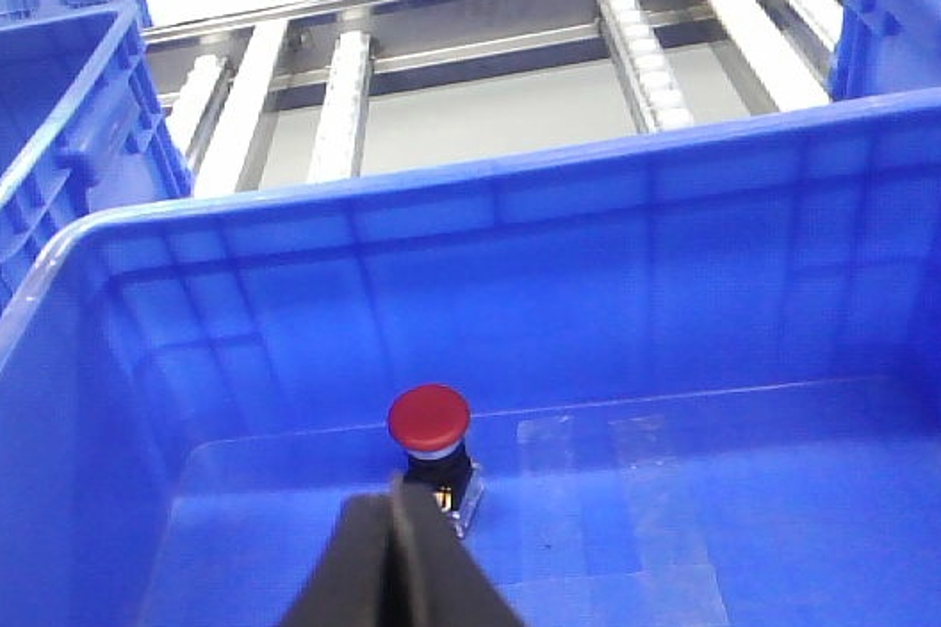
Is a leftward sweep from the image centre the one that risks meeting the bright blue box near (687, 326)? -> no
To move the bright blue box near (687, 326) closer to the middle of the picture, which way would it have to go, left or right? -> left
